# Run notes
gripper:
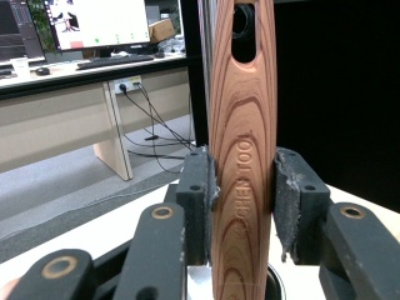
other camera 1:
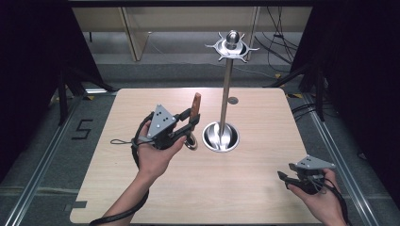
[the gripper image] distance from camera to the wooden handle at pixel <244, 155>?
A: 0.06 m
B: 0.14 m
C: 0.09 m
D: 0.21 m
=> C
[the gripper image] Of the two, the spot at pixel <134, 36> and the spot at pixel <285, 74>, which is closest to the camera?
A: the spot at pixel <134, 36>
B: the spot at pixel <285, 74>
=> B
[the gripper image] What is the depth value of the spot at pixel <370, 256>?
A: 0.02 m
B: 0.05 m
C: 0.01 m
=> B
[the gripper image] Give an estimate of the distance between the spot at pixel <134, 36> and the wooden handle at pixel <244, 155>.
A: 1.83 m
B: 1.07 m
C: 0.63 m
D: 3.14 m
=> A
